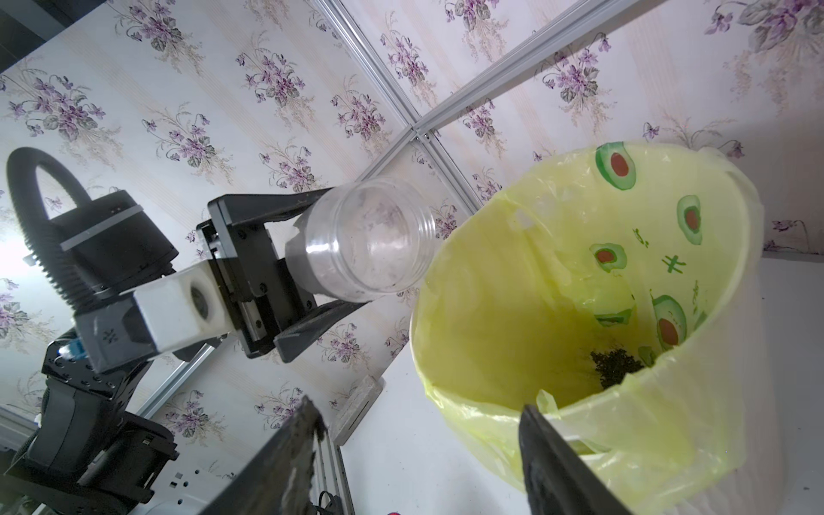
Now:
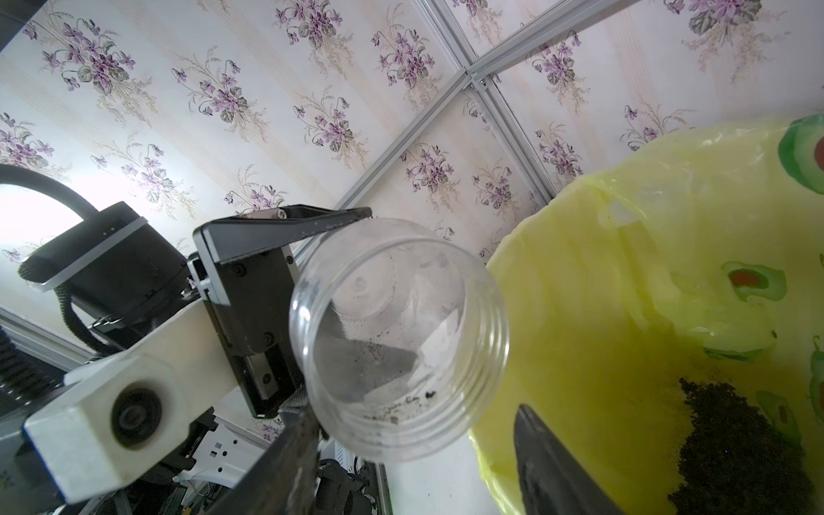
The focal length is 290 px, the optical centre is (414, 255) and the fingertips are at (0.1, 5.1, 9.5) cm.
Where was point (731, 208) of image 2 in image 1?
[582, 205]
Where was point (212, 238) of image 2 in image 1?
[226, 206]
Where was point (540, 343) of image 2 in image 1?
[476, 322]
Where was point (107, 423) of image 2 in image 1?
[190, 296]
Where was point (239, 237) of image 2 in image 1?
[249, 205]
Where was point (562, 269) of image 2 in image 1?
[488, 264]
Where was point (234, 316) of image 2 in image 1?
[238, 268]
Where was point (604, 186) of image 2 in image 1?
[507, 198]
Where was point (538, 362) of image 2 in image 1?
[477, 338]
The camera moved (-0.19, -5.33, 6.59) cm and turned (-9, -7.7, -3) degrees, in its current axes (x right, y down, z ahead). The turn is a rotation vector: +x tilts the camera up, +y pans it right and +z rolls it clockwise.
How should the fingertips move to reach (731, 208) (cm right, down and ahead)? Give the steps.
In image 1: (582, 205)
Lens distortion: small
Corrected for the turn = (582, 205) rotated by (9, 7.7, 3) degrees = (652, 160)
Parallax in x = 652 - 731 = -79 px
Pixels from centre = 652 - 414 = 238 px
Depth = (focal length * move right - pixels from centre * move ahead) / parallax = (290 * (-0.19) - 238 * 6.59) / (-79) = (-55.1 - 1568.42) / (-79) = -1623.52 / (-79) = 20.6 cm
Right of the camera ≈ 22.6 cm
Down from the camera ≈ -3.2 cm
From the fingertips = (right, down, depth) - fingertips = (22.6, -3.2, 20.6) - (0.1, 5.1, 9.5) = (22.5, -8.3, 11.1) cm
Between the fingers? no
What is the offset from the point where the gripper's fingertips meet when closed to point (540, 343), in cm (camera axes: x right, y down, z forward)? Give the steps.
In image 1: (476, 322)
Lens distortion: small
Corrected for the turn = (476, 322) rotated by (9, 7.7, 3) degrees = (514, 281)
Parallax in y = 281 - 343 = -62 px
Pixels from centre = 281 - 255 = 26 px
Depth = (focal length * move down - pixels from centre * move ahead) / parallax = (290 * (-5.33) - 26 * 6.59) / (-62) = (-1545.7 - 171.34) / (-62) = -1717.04 / (-62) = 27.7 cm
Right of the camera ≈ 12.0 cm
Down from the camera ≈ 7.9 cm
From the fingertips = (right, down, depth) - fingertips = (12.0, 7.9, 27.7) - (0.1, 5.1, 9.5) = (11.9, 2.8, 18.2) cm
Between the fingers? no
